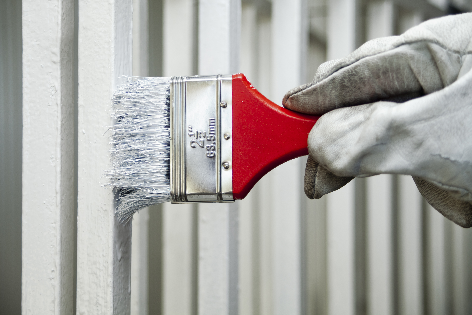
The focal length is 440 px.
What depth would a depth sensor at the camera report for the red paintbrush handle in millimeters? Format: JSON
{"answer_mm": 226}
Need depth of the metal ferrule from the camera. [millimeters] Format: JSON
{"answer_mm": 221}
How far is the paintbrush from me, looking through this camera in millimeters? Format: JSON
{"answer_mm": 221}
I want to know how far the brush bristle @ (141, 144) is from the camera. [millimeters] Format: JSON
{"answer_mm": 223}
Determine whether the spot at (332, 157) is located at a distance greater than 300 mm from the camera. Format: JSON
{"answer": false}
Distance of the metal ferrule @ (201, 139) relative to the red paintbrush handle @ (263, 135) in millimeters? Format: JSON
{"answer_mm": 32}
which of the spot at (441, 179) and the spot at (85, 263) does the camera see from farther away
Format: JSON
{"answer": "spot at (85, 263)"}
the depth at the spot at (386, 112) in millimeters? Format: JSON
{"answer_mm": 188}
